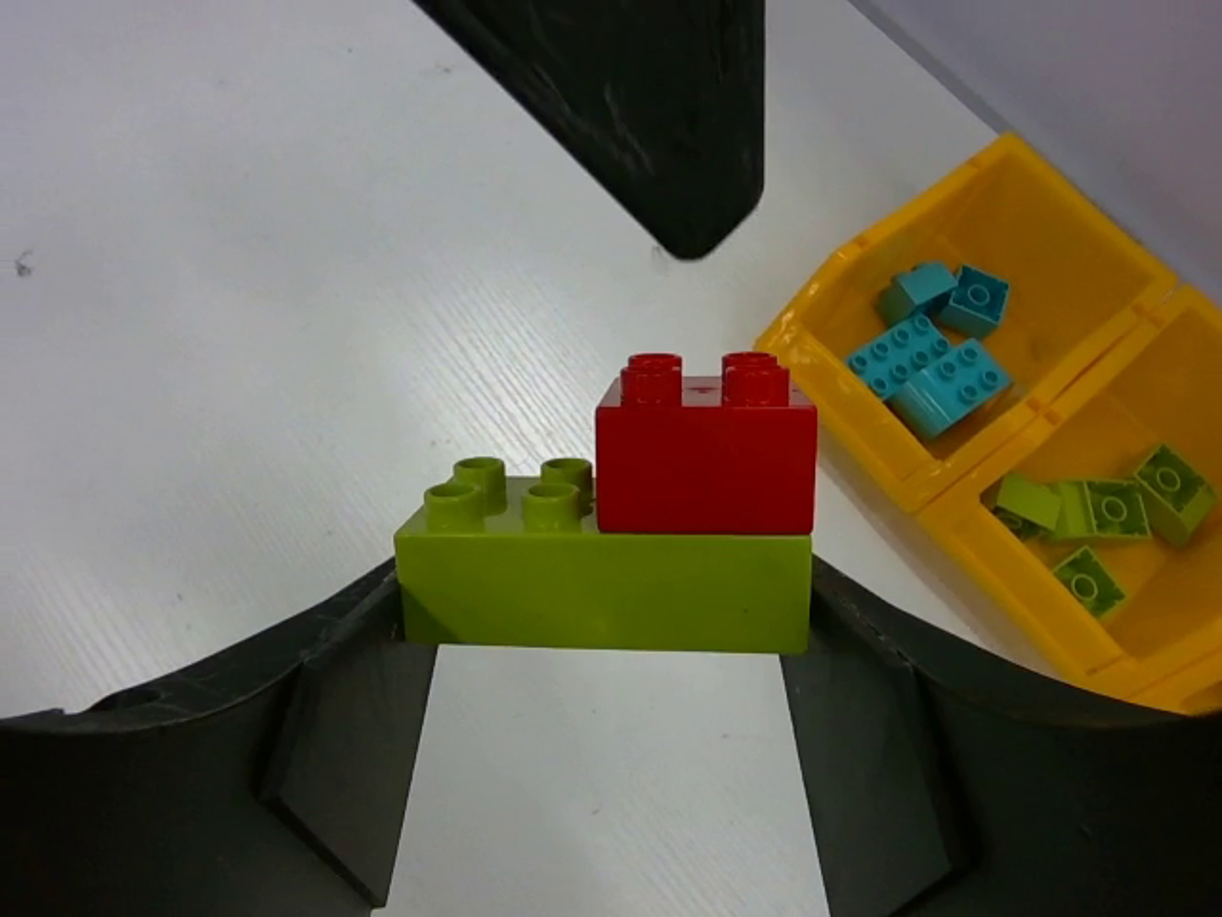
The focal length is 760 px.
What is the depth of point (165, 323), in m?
0.404
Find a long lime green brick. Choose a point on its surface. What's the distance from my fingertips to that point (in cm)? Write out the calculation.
Where the fingertips would meet: at (604, 561), depth ≈ 14.9 cm
Long lime green brick: at (503, 562), depth ≈ 11.6 cm
Forward = object depth - fingertip depth = 11.6 - 14.9 = -3.3 cm
Right of the fingertips ≈ -1.6 cm
Down from the fingertips ≈ -0.4 cm
Straight-line distance = √(forward² + right² + down²) = √((-3.3)² + (-1.6)² + (-0.4)²) = 3.7 cm
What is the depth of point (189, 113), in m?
0.456
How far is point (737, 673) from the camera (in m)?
0.364
